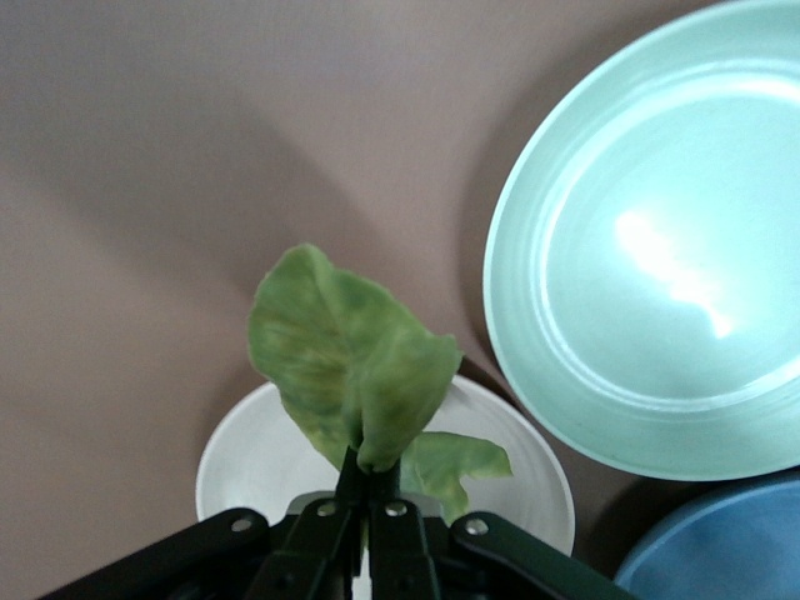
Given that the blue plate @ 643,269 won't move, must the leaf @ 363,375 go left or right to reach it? Right.
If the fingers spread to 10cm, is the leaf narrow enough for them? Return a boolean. True
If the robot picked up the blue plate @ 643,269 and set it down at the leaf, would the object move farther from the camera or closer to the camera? Closer.
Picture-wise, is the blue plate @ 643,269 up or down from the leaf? Up.
